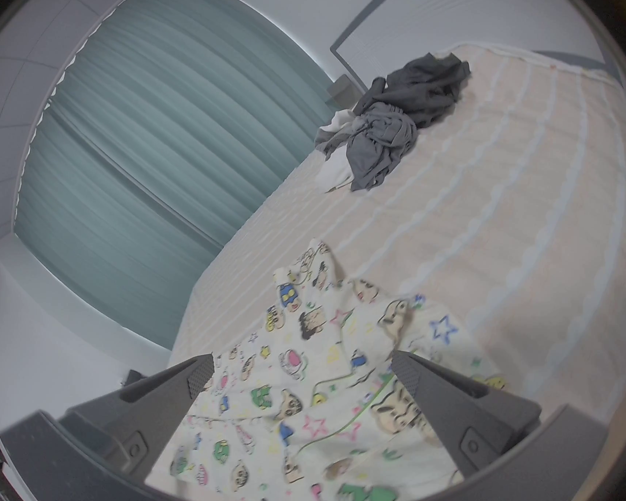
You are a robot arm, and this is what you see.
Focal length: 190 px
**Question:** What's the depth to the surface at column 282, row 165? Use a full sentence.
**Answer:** The estimated depth of the surface at column 282, row 165 from the camera is 57.2 inches.

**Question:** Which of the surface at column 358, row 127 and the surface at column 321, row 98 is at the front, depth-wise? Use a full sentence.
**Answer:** Comparing the surface at column 358, row 127 with the surface at column 321, row 98, the nearer to the camera is the surface at column 358, row 127.

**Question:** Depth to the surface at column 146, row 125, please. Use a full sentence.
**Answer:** In this image, the depth of the surface at column 146, row 125 is roughly 38.4 inches.

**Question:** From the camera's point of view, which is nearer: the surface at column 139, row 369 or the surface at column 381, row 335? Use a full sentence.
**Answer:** Depth-wise, of the surface at column 139, row 369 and the surface at column 381, row 335, the nearer is the surface at column 381, row 335.

